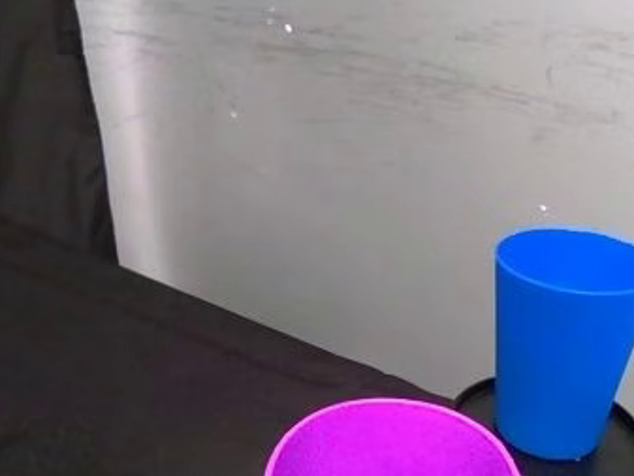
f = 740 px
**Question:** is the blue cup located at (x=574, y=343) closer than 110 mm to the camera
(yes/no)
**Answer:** No.

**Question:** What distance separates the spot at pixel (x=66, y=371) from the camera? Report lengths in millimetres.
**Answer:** 523 mm.

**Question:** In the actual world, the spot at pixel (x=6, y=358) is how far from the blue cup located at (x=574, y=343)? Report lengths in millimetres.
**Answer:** 419 mm.

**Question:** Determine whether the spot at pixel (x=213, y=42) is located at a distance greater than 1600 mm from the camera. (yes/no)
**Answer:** No.

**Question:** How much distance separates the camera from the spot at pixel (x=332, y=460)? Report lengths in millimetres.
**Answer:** 164 mm.

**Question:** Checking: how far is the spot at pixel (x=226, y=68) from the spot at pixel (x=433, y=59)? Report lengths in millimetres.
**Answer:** 286 mm.

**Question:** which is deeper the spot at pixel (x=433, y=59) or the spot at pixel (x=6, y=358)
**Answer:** The spot at pixel (x=433, y=59).

